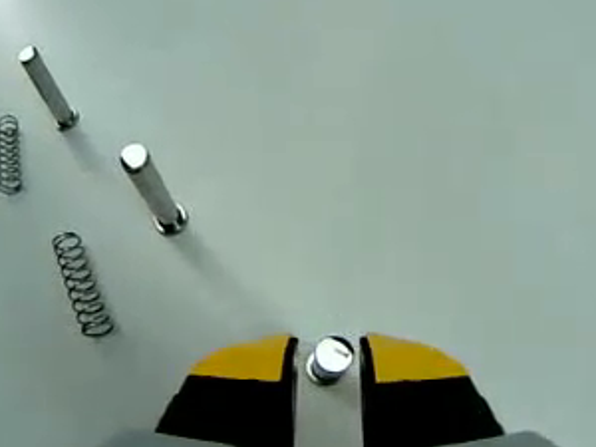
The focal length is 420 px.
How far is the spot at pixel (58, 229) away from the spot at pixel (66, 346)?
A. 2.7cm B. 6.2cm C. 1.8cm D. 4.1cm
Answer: B. 6.2cm
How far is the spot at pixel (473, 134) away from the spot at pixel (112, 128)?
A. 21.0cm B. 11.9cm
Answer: A. 21.0cm
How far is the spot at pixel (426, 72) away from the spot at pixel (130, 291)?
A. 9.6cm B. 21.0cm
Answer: B. 21.0cm
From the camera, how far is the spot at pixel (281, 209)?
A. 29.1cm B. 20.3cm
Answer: B. 20.3cm
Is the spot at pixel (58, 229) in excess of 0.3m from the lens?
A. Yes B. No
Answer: B. No
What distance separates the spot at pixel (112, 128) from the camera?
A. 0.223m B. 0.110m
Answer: A. 0.223m
